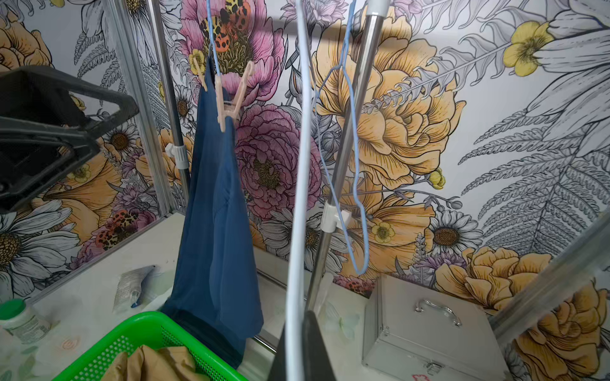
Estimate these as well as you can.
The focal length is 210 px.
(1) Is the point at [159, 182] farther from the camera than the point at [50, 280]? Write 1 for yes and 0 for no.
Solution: 1
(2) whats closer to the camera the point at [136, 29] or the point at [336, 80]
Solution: The nearer one is the point at [336, 80].
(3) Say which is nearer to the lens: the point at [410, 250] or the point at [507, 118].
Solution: The point at [507, 118], by the look of it.
